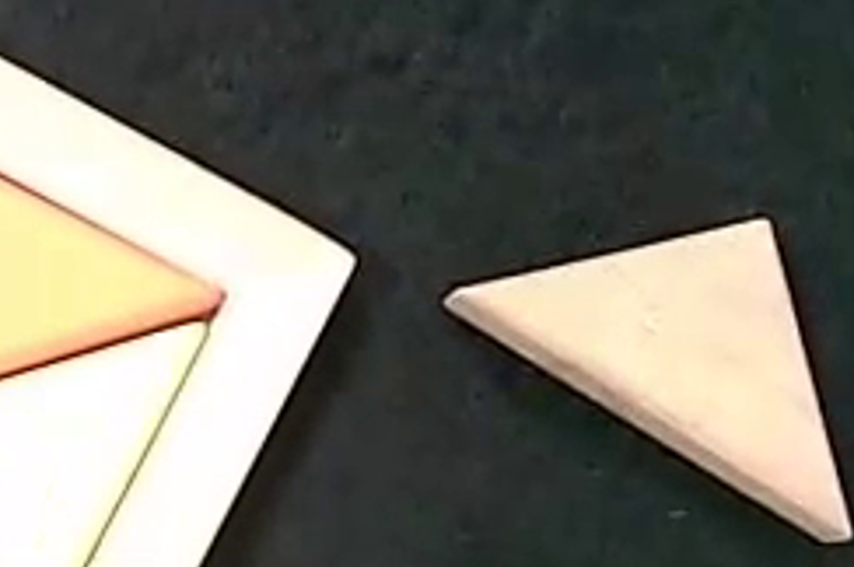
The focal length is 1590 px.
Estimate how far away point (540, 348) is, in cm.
16.8
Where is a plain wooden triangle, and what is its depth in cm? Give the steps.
Pixel: (677, 362)
Edges: (641, 429), (769, 224)
Apparent size = √((769 − 641)² + (429 − 224)²) = 242 px
Physical size ≈ 2.6 cm
Distance = focal length × physical size / apparent size = 1590 × 2.6 / 242 = 17.1 cm
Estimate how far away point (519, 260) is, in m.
0.173
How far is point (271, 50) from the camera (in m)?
0.172
